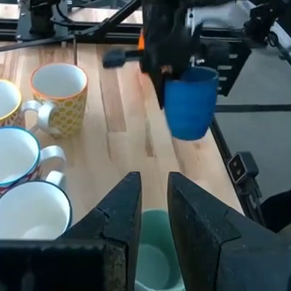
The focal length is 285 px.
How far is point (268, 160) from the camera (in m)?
1.746
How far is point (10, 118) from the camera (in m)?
0.377
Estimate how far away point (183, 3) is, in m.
0.354
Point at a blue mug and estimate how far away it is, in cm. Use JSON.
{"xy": [189, 103], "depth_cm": 42.2}
